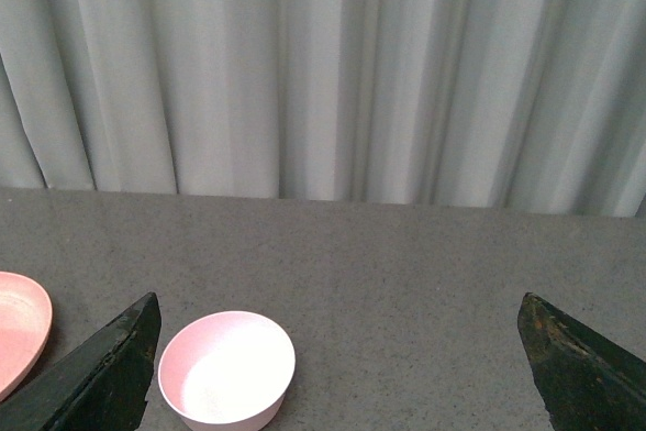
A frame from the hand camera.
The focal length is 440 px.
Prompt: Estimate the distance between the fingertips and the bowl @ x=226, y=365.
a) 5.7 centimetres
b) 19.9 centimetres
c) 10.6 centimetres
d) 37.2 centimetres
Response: d)

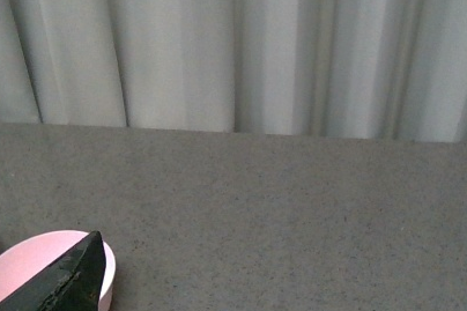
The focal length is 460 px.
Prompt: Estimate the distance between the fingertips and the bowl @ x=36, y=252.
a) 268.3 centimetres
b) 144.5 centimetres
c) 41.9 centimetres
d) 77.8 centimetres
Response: c)

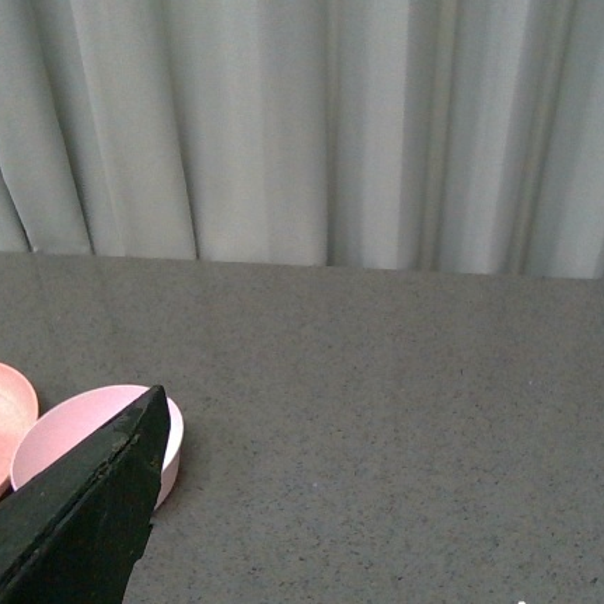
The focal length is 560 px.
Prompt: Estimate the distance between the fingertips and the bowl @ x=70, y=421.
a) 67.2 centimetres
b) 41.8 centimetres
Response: b)

